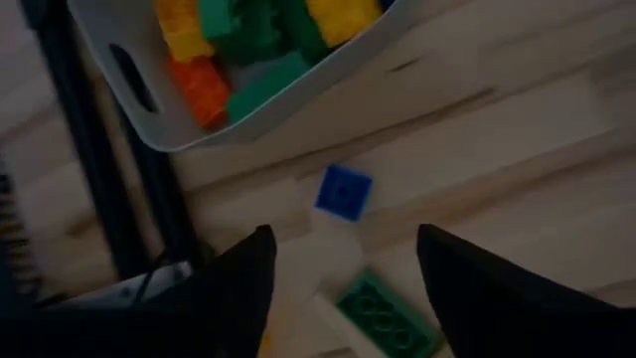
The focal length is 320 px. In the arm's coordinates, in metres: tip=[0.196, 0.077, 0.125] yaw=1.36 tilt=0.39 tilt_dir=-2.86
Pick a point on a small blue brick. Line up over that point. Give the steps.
Small blue brick: pixel (342, 191)
Spot straight below the gripper: (367, 207)
Offset right in the image ≈ -0.017 m
Offset up in the image ≈ 0.012 m
Image right, in the arm's axes = (cos(yaw), sin(yaw)) = (cos(1.36), sin(1.36)) = (0.209, 0.978)
Image up, in the arm's axes = (-sin(yaw), cos(yaw)) = (-0.978, 0.209)
Move = offset right × image right + offset up × image up = -0.017 × (0.209, 0.978) + 0.012 × (-0.978, 0.209) = (-0.015, -0.014) m
New position = tip + move = (0.196, 0.077) + (-0.015, -0.014) = (0.181, 0.063) m
Length of the move = √((-0.015)² + (-0.014)²) = 0.021 m
Already lined up (within 0.02 m)? 0.021 ≥ 0.02, so no
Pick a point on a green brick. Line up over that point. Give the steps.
Green brick: pixel (384, 313)
Spot straight below the gripper: (367, 207)
Offset right in the image ≈ 0.012 m
Offset up in the image ≈ -0.073 m
Image right, in the arm's axes = (cos(yaw), sin(yaw)) = (cos(1.36), sin(1.36)) = (0.209, 0.978)
Image up, in the arm's axes = (-sin(yaw), cos(yaw)) = (-0.978, 0.209)
Move = offset right × image right + offset up × image up = 0.012 × (0.209, 0.978) + (-0.073) × (-0.978, 0.209) = (0.074, -0.004) m
New position = tip + move = (0.196, 0.077) + (0.074, -0.004) = (0.270, 0.073) m
Length of the move = √(0.074² + (-0.004)²) = 0.074 m
Already lined up (within 0.02 m)? 0.074 ≥ 0.02, so no
